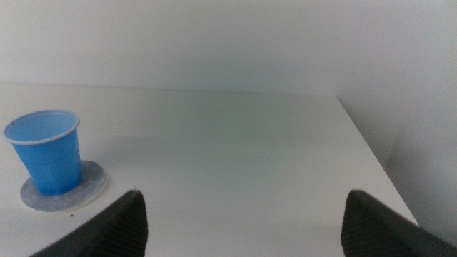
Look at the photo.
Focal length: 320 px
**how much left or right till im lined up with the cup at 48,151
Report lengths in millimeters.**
187 millimeters to the left.

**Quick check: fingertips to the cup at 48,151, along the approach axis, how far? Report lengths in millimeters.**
195 millimeters or so.

